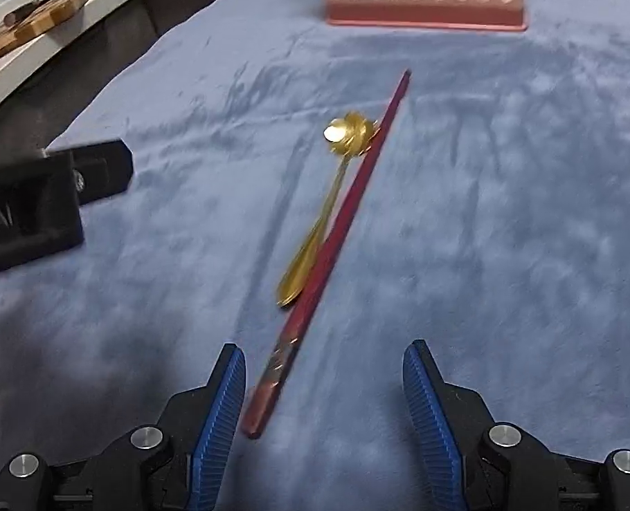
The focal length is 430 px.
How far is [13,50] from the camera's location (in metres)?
0.46

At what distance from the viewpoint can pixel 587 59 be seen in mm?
246

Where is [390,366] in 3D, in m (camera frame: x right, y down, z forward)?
(0.027, 0.040, 0.148)

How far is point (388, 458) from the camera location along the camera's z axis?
12.8cm

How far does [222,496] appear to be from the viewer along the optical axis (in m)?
0.13

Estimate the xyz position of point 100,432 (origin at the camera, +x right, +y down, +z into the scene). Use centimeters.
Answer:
(-8.8, 7.3, 14.9)

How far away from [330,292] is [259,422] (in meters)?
0.06

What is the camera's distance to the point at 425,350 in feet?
0.38

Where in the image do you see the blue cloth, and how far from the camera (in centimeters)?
(598,198), 17.1 centimeters

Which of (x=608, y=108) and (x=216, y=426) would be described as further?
(x=608, y=108)

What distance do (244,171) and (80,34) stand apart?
1.745 ft

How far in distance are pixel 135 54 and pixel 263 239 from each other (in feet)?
2.15

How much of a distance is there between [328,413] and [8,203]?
118 millimetres

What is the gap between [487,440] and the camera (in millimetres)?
76

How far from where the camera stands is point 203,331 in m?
0.17

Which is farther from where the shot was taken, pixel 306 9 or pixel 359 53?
pixel 306 9

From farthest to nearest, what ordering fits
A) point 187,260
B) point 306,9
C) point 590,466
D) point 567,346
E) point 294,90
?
1. point 306,9
2. point 294,90
3. point 187,260
4. point 567,346
5. point 590,466

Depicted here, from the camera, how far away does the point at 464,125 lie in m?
0.22
